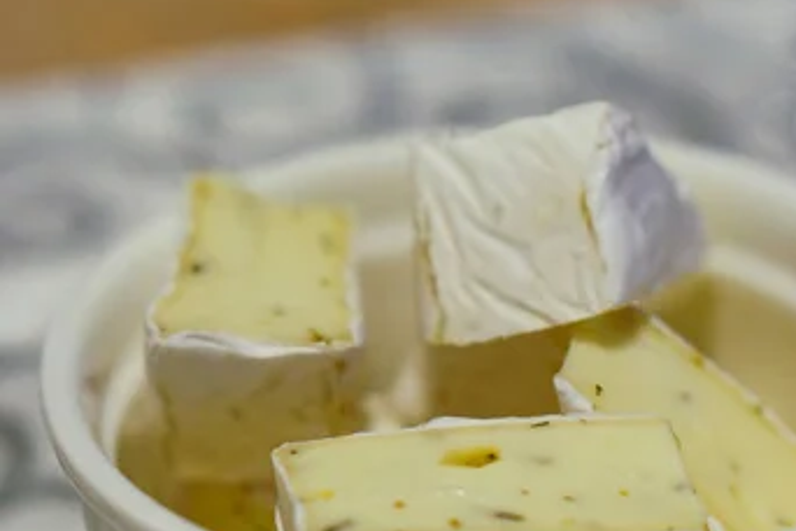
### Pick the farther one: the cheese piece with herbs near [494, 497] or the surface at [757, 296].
The surface at [757, 296]

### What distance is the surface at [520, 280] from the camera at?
30 cm

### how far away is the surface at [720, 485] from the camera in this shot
29 cm

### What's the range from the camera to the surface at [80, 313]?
32 cm

